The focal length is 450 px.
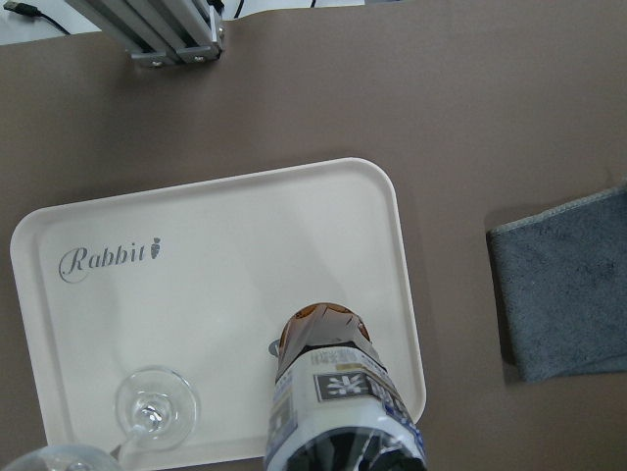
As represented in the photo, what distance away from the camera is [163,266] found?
0.363m

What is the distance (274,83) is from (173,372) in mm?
243

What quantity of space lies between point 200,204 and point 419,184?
0.173m

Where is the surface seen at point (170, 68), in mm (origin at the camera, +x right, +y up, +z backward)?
(-113, 130, -355)

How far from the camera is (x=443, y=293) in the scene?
357 mm

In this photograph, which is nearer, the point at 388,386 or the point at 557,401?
the point at 388,386

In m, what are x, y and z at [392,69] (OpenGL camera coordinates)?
(0.060, 0.127, -0.350)

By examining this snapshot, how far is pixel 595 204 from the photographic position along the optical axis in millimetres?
341

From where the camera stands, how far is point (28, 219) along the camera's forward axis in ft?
1.178

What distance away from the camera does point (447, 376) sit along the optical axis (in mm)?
360

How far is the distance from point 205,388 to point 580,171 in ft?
1.118

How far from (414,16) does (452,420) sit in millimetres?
318

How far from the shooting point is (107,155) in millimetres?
360

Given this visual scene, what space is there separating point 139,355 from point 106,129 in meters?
0.183

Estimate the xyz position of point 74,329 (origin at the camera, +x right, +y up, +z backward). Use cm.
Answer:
(-19.5, -7.7, -36.7)

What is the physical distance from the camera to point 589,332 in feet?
1.127

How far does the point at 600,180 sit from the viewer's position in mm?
348

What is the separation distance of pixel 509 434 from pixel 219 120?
1.113ft

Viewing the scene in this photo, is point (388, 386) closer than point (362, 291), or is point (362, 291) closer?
point (388, 386)

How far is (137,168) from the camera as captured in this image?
1.181 ft
